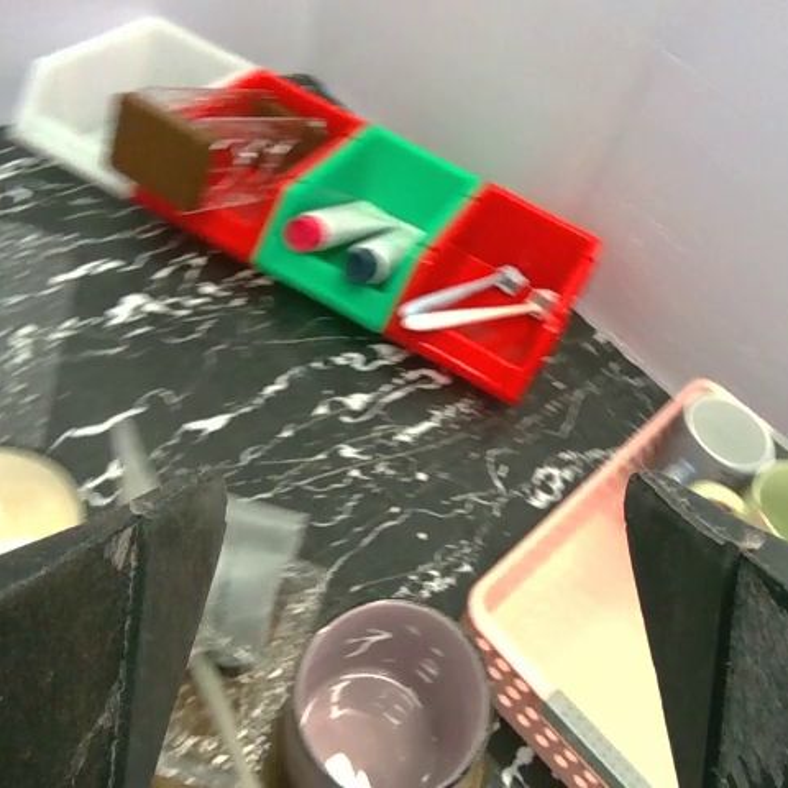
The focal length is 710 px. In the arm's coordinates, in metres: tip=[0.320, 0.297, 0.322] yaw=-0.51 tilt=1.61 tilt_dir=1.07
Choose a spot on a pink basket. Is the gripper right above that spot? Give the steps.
Pink basket: at (552, 603)
Going straight down, the gripper lands at: (323, 756)
Error right in the image ≈ 0.151 m
Error up in the image ≈ 0.136 m
Image right, in the arm's axes = (cos(yaw), sin(yaw)) = (cos(-0.51), sin(-0.51)) = (0.873, -0.488)
Image up, in the arm's axes = (-sin(yaw), cos(yaw)) = (0.488, 0.873)
Move = error right · image right + error up · image up = 0.151 · (0.873, -0.488) + 0.136 · (0.488, 0.873) = (0.198, 0.045) m
Goal = tip + move = (0.320, 0.297) + (0.198, 0.045) = (0.518, 0.342) m
Length of the move = √(0.198² + 0.045²) = 0.203 m
Lined up (within 0.02 m)? 0.203 ≥ 0.02, so no
